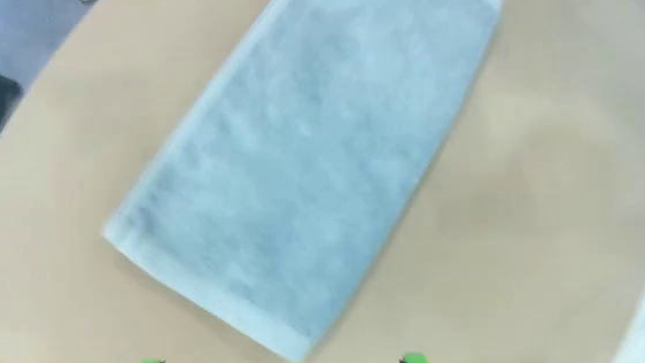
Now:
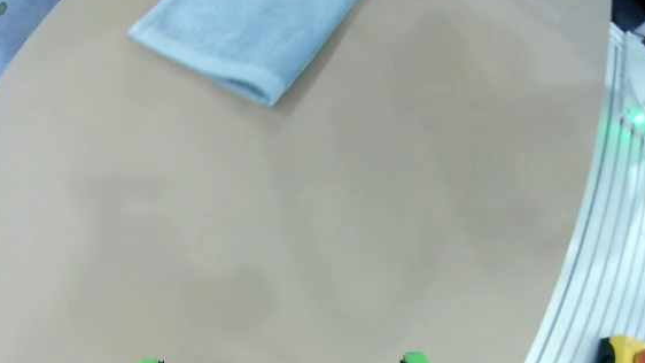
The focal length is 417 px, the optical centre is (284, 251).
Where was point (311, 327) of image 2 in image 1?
out of view
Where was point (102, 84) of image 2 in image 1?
[135, 190]
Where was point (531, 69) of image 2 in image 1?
[612, 203]
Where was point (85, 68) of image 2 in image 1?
[110, 160]
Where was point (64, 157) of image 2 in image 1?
[92, 288]
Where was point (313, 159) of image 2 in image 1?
[390, 321]
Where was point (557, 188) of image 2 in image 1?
[602, 338]
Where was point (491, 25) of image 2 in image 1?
[587, 147]
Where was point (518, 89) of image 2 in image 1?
[596, 230]
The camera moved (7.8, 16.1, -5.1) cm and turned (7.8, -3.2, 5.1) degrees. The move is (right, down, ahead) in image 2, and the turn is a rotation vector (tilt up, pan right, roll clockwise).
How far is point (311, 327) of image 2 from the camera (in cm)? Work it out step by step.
Same point in image 1: out of view, so can't triangulate
Estimated depth ≈ 32.3 cm
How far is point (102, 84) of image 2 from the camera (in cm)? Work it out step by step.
Same point in image 1: (135, 190)
Lens distortion: too large to triangulate
Estimated depth ≈ 34.3 cm
